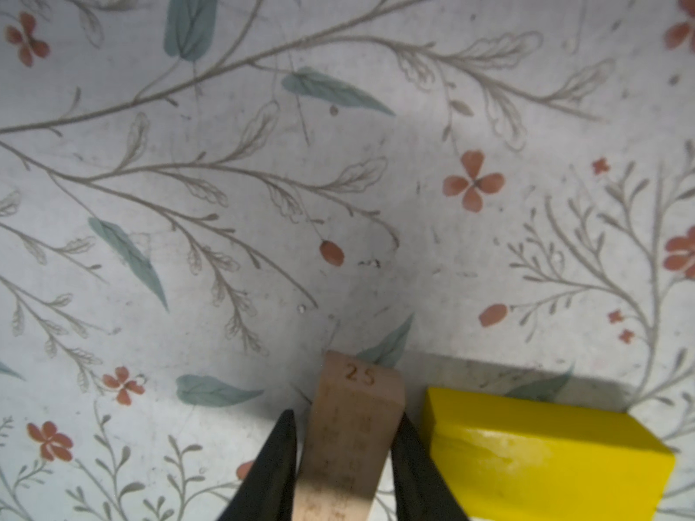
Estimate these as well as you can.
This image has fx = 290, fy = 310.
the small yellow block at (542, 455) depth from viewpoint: 8 cm
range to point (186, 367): 10 cm
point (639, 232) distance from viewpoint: 8 cm
